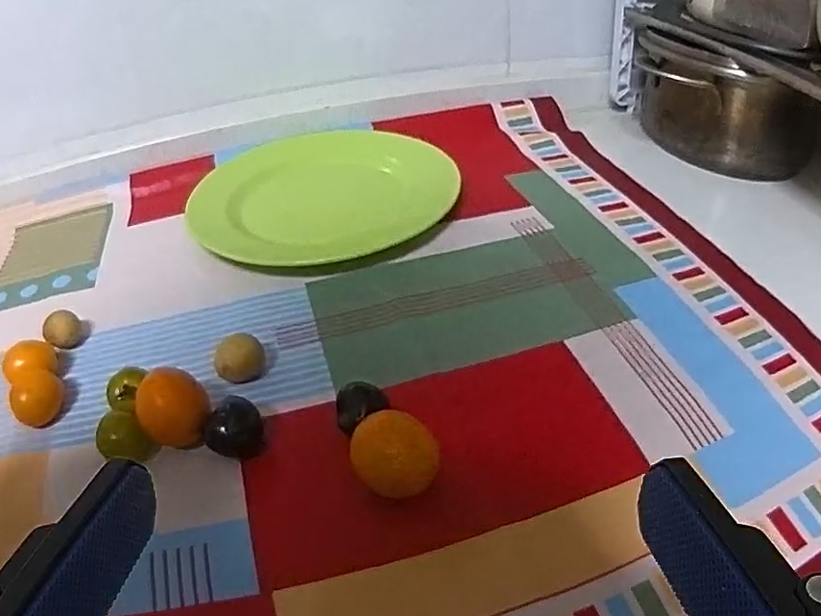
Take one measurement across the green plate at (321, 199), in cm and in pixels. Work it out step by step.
Actual size ~ 21.4 cm
Opposite edges: (187, 219), (460, 177)
Size in pixels = sqrt((460 - 187)**2 + (219 - 177)**2) = 276 px
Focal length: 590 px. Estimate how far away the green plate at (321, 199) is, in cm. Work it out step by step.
Depth = focal length * actual size / size in pixels = 590 * 21.4 / 276 = 45.7 cm
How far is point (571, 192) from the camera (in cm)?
46.4
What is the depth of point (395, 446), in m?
0.237
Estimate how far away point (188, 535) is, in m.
0.238
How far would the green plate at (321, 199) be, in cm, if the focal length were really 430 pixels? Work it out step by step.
Depth = focal length * actual size / size in pixels = 430 * 21.4 / 276 = 33.3 cm
